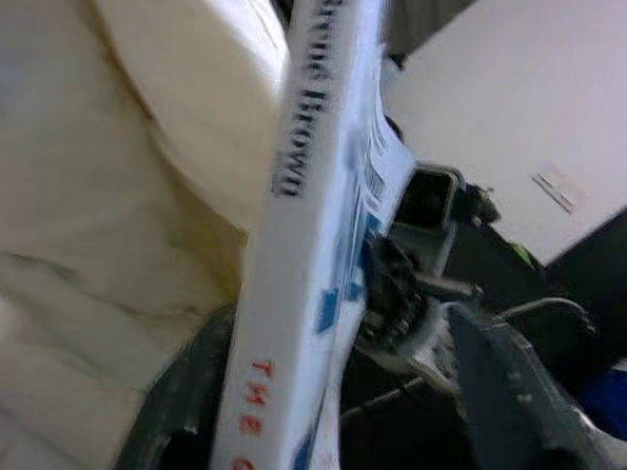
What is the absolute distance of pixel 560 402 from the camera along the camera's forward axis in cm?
7.0

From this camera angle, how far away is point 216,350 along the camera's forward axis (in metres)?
0.075

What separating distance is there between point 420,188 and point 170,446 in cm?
24.6

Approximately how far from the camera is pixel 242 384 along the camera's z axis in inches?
2.56

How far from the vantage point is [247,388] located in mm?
65

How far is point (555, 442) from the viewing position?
6.6 centimetres

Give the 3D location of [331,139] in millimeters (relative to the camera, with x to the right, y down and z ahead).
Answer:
(3, -15, 66)

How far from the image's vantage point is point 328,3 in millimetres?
63

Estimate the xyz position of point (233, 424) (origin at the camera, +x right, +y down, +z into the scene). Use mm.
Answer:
(-12, 29, 65)

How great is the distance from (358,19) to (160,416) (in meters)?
0.067

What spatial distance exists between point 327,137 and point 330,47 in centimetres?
1.3

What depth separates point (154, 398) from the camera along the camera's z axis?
69 millimetres

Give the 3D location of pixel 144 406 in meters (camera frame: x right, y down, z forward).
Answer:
(-0.027, 0.027, 0.068)

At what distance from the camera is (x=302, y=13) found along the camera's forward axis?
0.207 ft

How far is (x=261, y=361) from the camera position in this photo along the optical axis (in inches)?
2.55
